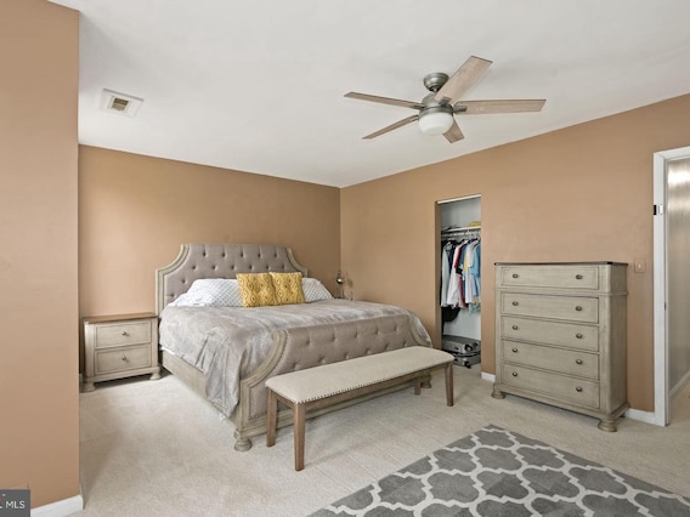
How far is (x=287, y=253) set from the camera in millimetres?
5339

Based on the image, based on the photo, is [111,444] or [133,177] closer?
[111,444]

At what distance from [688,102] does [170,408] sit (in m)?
4.76

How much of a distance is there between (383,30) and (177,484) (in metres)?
2.78

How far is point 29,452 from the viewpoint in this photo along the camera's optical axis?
172 centimetres

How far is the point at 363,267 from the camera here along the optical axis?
5.71 meters

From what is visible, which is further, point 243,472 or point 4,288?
point 243,472

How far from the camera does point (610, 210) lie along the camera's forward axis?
325 centimetres

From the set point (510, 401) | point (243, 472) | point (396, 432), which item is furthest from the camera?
point (510, 401)

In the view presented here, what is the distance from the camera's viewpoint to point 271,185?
529 centimetres

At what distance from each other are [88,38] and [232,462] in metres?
2.63

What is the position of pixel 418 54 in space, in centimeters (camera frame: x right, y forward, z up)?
(44, 227, 123)

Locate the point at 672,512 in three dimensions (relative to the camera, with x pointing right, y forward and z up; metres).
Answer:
(1.64, 1.93, -1.28)

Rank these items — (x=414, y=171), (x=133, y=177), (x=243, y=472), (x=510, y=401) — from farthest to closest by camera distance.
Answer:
1. (x=414, y=171)
2. (x=133, y=177)
3. (x=510, y=401)
4. (x=243, y=472)

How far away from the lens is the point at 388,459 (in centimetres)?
241

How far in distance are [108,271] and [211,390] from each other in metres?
2.25

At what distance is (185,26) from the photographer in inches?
77.6

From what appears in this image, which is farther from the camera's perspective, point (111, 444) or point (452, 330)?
point (452, 330)

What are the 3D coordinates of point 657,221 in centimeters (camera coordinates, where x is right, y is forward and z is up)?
(242, 298, 29)

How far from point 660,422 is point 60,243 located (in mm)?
4214

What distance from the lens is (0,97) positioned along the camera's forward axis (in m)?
1.67

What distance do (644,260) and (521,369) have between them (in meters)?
1.31

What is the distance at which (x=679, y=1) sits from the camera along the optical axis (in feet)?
6.07
